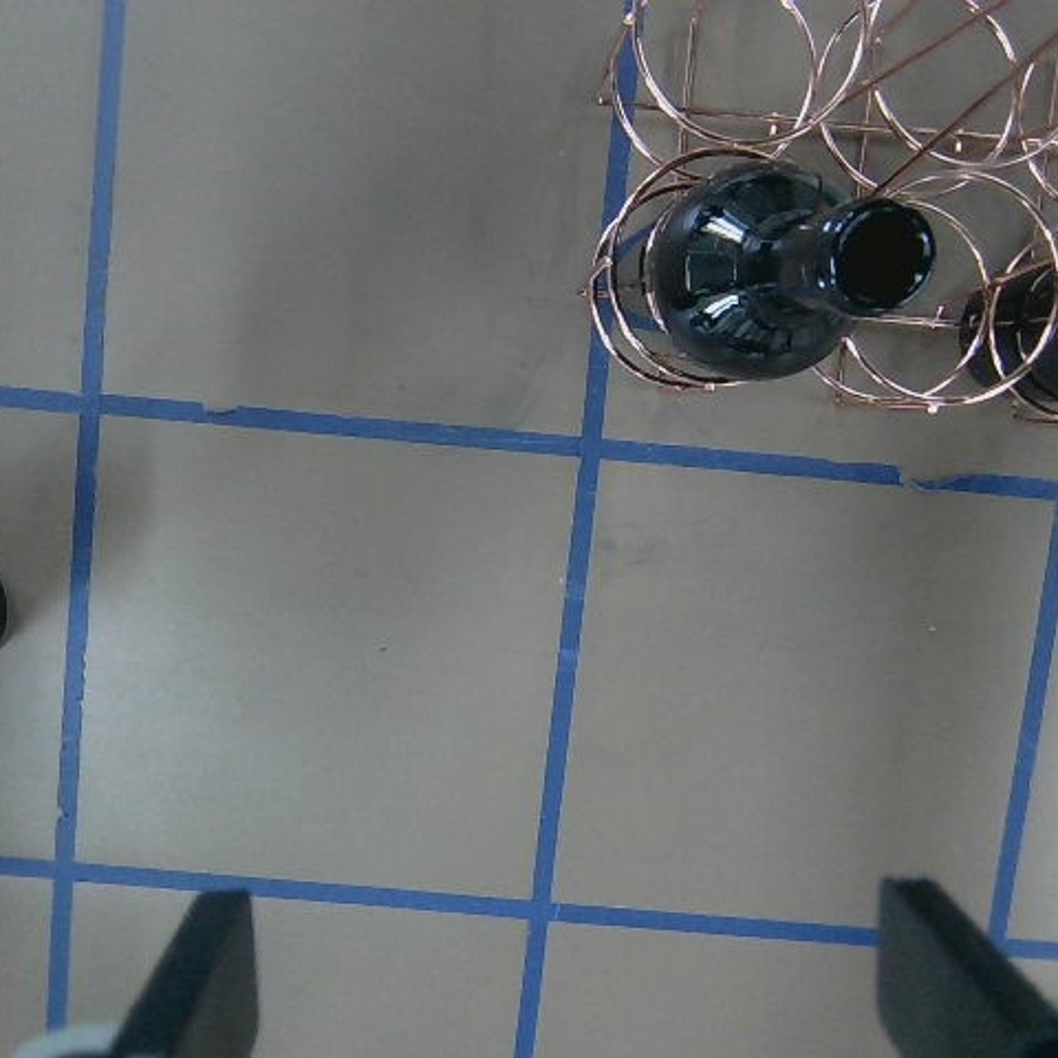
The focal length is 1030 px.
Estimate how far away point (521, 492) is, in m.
0.504
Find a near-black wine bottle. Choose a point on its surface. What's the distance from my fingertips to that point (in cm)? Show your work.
Where the fingertips would meet: pixel (557, 898), depth ≈ 16.0 cm
Near-black wine bottle: pixel (770, 263), depth ≈ 28.6 cm
Ahead = object depth - fingertip depth = 28.6 - 16.0 = 12.6 cm
Right of the fingertips ≈ 6.8 cm
Down from the fingertips ≈ -13.2 cm
Straight-line distance = sqrt(ahead^2 + right^2 + down^2) = sqrt(12.6^2 + 6.8^2 + (-13.2)^2) = 19.5 cm
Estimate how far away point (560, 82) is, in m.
0.481
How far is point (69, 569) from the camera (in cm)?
50.7
